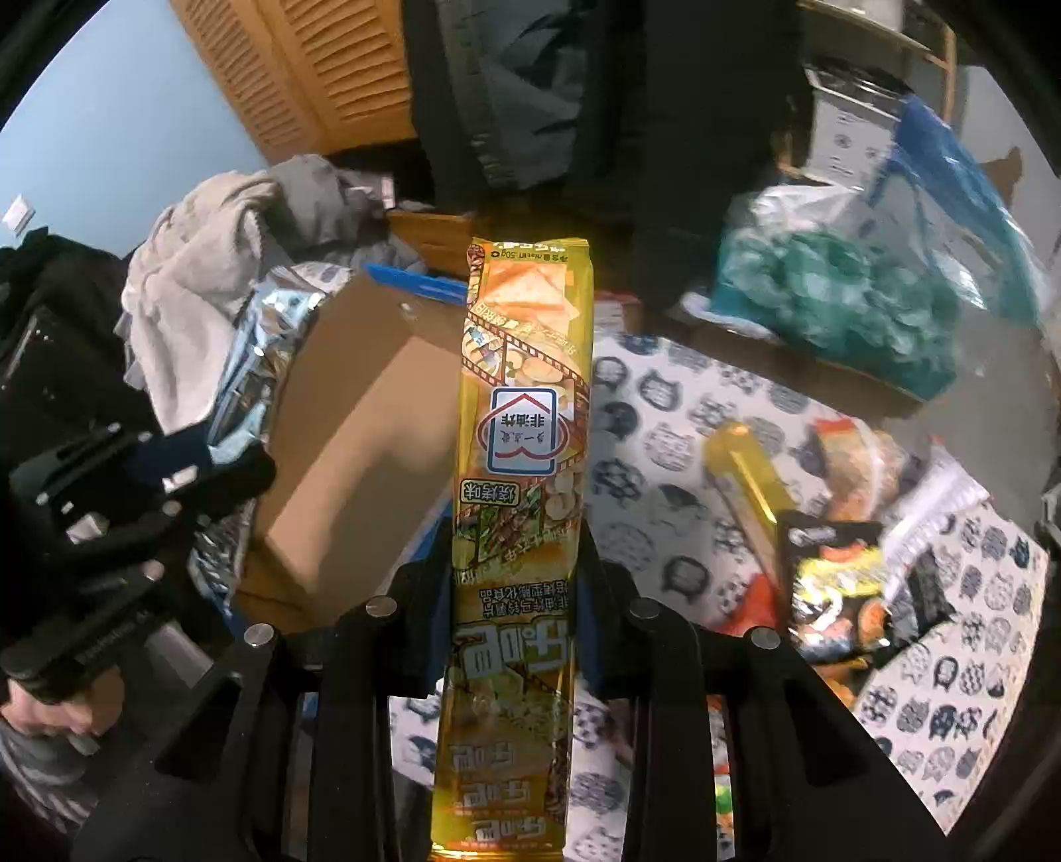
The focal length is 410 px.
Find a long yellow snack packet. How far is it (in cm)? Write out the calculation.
Pixel: (517, 624)
Opposite edges: (453, 546), (576, 553)
Size in pixels = √((576 - 453)² + (553 - 546)²) = 123 px
True size ≈ 3.0 cm
Distance = focal length × true size / size in pixels = 410 × 3.0 / 123 = 10.0 cm
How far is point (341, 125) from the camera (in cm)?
64.1
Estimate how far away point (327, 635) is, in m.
0.070
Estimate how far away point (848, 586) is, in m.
0.176
